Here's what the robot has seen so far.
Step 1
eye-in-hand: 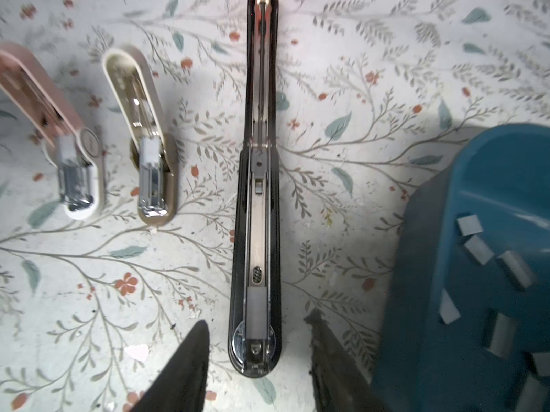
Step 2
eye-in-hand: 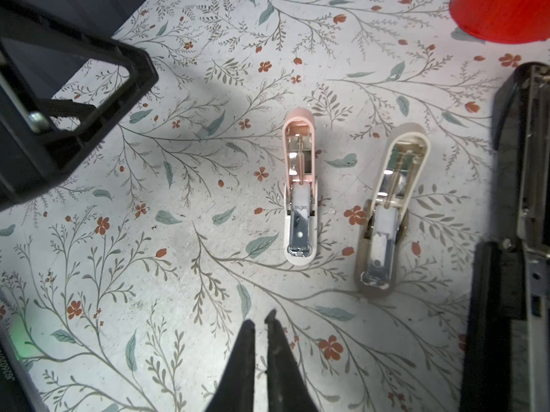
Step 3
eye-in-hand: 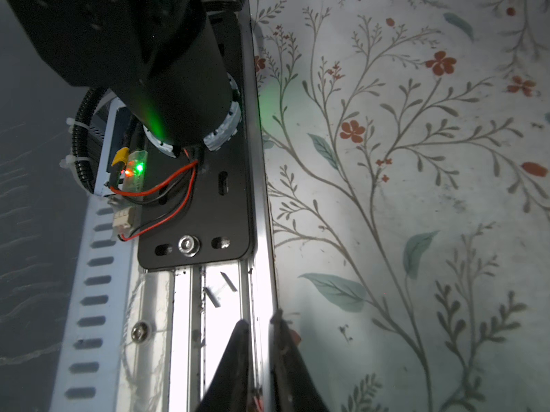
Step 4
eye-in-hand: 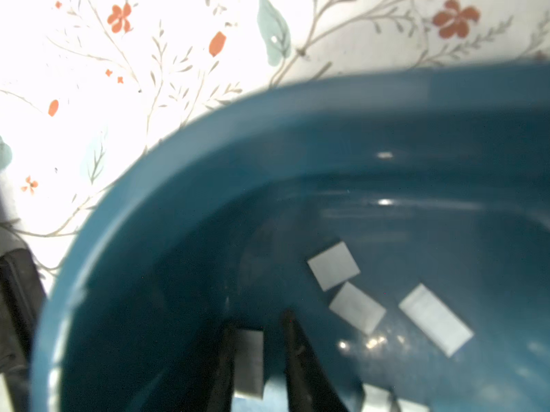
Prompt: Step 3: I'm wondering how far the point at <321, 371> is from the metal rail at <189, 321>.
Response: ~0.073 metres.

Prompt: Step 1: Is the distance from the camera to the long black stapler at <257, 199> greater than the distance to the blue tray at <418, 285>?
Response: Yes.

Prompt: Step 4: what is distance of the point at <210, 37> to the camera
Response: ~0.096 metres.

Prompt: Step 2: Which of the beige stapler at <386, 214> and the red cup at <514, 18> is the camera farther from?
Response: The red cup.

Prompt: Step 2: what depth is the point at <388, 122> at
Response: ~0.223 metres.

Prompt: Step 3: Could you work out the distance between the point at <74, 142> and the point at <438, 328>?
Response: ~0.261 metres.

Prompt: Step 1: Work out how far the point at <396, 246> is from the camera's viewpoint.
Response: ~0.185 metres.

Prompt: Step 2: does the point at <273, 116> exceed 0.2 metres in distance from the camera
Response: Yes.

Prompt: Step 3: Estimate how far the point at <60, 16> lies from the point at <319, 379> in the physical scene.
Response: ~0.164 metres.

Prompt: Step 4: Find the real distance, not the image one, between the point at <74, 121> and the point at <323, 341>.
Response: ~0.147 metres.

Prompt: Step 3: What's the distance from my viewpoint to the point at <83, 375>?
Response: ~0.124 metres.

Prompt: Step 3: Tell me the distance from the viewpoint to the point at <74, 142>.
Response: ~0.170 metres.

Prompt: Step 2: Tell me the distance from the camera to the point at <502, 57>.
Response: ~0.226 metres.

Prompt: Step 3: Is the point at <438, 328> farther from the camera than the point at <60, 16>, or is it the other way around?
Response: The point at <438, 328>.

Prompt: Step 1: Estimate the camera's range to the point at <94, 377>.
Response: ~0.151 metres.

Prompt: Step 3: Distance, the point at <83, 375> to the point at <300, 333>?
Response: ~0.122 metres.

